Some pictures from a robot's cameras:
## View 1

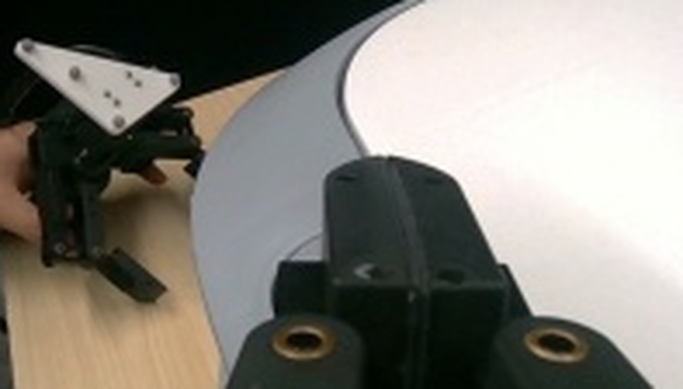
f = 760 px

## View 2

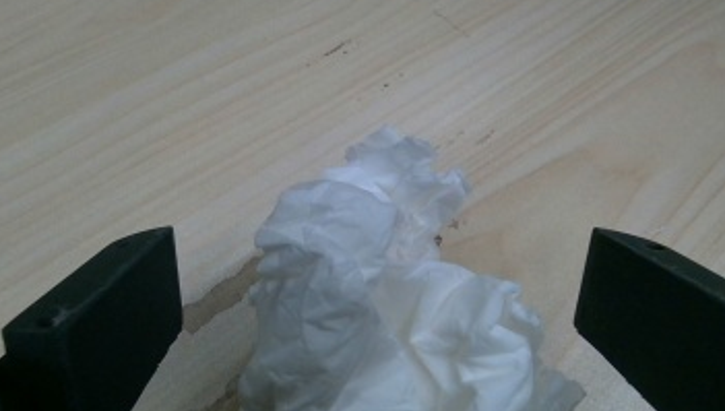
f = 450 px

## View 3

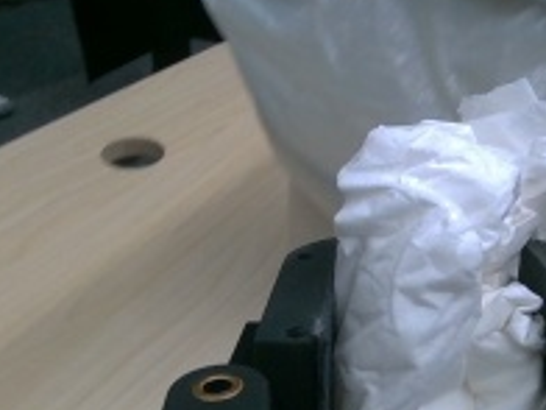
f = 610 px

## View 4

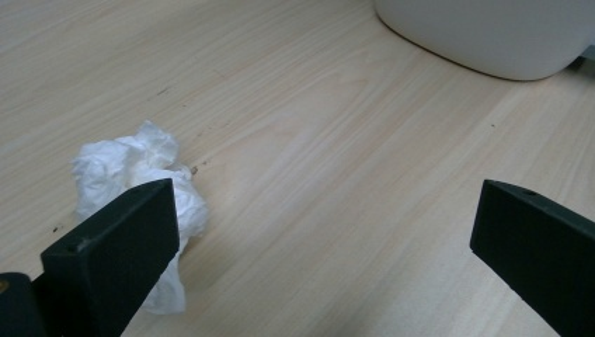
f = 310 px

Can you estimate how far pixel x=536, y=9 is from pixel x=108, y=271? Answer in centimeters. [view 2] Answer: 18.2 centimeters
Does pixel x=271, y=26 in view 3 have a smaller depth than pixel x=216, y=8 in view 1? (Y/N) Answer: Y
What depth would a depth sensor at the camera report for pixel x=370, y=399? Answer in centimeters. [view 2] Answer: 7.8 centimeters
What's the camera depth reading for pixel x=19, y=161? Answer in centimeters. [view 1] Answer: 44.9 centimeters
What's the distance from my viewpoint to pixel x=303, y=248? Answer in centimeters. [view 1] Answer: 10.2 centimeters
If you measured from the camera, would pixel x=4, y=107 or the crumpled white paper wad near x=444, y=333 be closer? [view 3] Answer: the crumpled white paper wad near x=444, y=333
